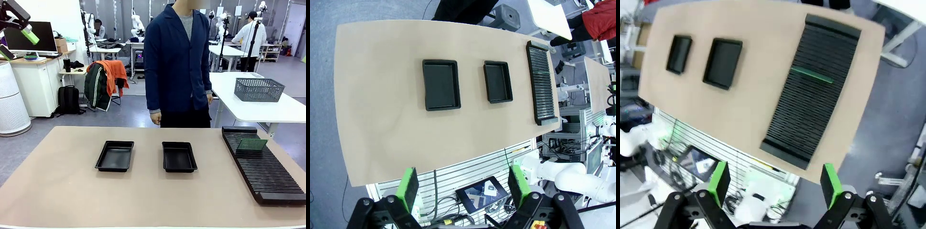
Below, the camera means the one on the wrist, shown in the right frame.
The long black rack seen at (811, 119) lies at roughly 0.536 m from the camera.
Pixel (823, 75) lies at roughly 0.502 m from the camera.
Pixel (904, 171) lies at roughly 1.214 m from the camera.
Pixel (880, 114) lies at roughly 1.253 m from the camera.
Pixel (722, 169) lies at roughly 0.121 m from the camera.
